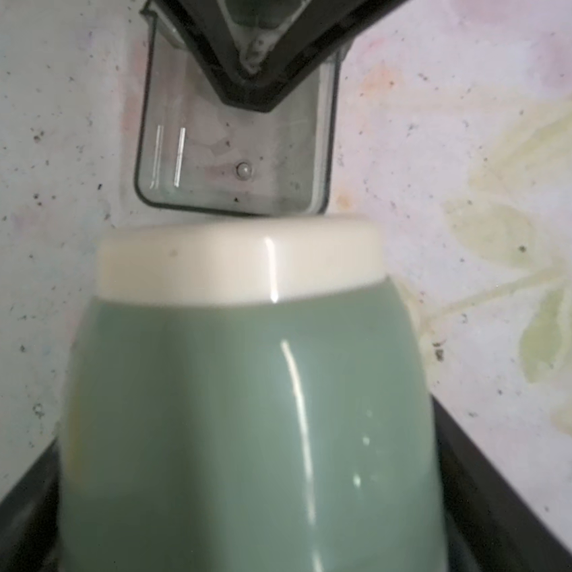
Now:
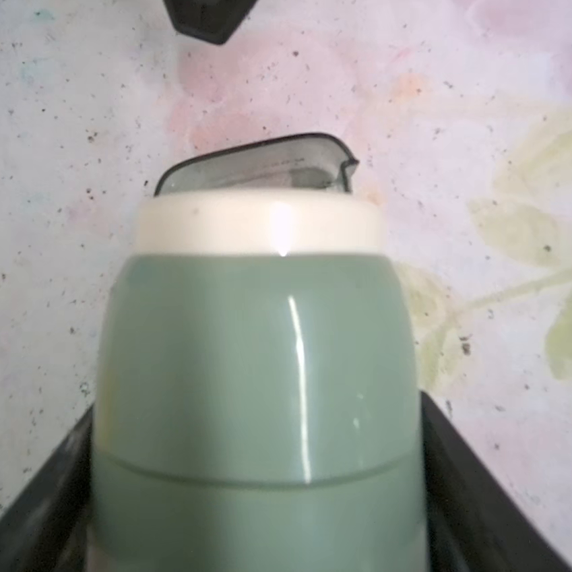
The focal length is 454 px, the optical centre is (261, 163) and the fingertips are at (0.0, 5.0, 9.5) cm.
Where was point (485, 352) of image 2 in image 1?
[458, 357]
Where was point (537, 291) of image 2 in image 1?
[512, 293]
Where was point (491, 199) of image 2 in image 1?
[466, 199]
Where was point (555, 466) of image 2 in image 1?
[527, 470]
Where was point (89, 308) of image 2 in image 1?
[41, 324]
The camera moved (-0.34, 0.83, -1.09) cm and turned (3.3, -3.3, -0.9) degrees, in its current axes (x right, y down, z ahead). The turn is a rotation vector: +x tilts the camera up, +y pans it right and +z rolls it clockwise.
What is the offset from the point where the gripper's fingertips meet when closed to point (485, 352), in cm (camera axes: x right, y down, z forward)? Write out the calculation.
Match in image 1: (458, 357)
Lens distortion: small
Corrected for the turn = (458, 357) rotated by (-3.3, 3.3, 0.9) degrees = (492, 398)
Disparity in y = 398 − 352 = 46 px
Pixels from centre = 398 − 163 = 235 px
Depth = (focal length × move down − pixels from centre × move ahead) / disparity = (454 × 0.83 − 235 × (-1.09)) / 46 = (376.82 − (-256.15)) / 46 = 632.97 / 46 = 13.8 cm
Right of the camera ≈ 6.8 cm
Down from the camera ≈ 5.4 cm
Offset = (right, down, depth) − fingertips = (6.8, 5.4, 13.8) − (0.0, 5.0, 9.5) = (6.8, 0.4, 4.3) cm
Between the fingers? no
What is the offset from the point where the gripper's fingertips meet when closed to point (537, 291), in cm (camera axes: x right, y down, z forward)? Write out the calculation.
Match in image 1: (512, 293)
Lens distortion: small
Corrected for the turn = (512, 293) rotated by (-3.3, 3.3, 0.9) degrees = (550, 331)
Disparity in y = 331 − 291 = 40 px
Pixels from centre = 331 − 163 = 168 px
Depth = (focal length × move down − pixels from centre × move ahead) / disparity = (454 × 0.83 − 168 × (-1.09)) / 40 = (376.82 − (-183.12)) / 40 = 559.94 / 40 = 14.0 cm
Right of the camera ≈ 8.6 cm
Down from the camera ≈ 3.7 cm
Offset = (right, down, depth) − fingertips = (8.6, 3.7, 14.0) − (0.0, 5.0, 9.5) = (8.6, -1.3, 4.5) cm
Between the fingers? no
